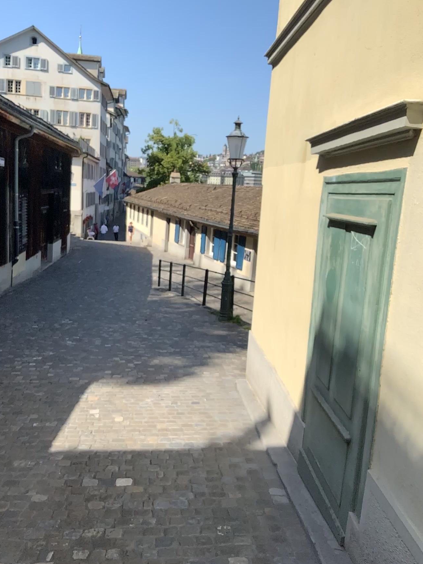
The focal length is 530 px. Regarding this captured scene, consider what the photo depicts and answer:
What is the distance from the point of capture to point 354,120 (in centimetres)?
272

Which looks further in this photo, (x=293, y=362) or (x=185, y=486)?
(x=293, y=362)

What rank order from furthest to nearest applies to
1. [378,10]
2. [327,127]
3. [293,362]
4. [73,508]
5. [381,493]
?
[293,362] → [327,127] → [73,508] → [378,10] → [381,493]

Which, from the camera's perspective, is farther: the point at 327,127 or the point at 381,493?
the point at 327,127

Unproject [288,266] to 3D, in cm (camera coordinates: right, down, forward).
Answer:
(64, -13, 437)

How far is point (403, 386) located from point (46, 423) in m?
3.19

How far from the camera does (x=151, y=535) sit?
271cm

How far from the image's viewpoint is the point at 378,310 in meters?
2.35

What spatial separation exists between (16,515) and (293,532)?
1.51 metres

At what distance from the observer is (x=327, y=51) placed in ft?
11.6

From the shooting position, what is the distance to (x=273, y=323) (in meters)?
4.69

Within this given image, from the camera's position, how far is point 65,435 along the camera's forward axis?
414 centimetres

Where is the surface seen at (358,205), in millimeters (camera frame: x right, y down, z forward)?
(749, -388, 2674)

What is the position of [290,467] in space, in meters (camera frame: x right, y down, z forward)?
(0.55, 1.28, 3.64)

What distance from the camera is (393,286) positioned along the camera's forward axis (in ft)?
7.28

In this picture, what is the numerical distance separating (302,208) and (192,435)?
2008 millimetres

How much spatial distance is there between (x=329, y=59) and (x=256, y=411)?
118 inches

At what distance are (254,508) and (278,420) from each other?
48.6 inches

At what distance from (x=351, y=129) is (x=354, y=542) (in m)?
2.04

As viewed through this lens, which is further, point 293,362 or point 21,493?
point 293,362

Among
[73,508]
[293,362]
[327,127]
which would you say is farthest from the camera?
[293,362]

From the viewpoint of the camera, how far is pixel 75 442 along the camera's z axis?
4015mm

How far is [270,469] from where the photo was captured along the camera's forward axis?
143 inches
